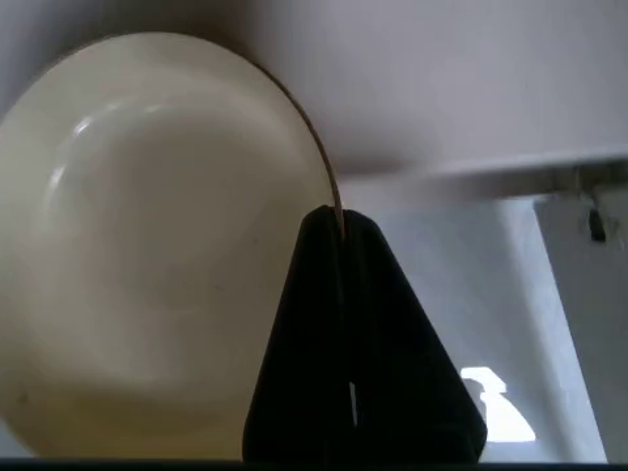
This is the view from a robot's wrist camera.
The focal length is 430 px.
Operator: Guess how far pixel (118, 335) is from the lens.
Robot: 0.170m
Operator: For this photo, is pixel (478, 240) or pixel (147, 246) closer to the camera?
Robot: pixel (147, 246)
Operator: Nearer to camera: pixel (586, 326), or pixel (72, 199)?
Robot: pixel (72, 199)
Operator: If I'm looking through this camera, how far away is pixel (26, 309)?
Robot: 0.165m
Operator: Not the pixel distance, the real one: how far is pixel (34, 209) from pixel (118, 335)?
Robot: 0.061m
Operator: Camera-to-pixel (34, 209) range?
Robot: 0.169m
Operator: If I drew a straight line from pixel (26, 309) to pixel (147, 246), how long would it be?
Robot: 0.052m
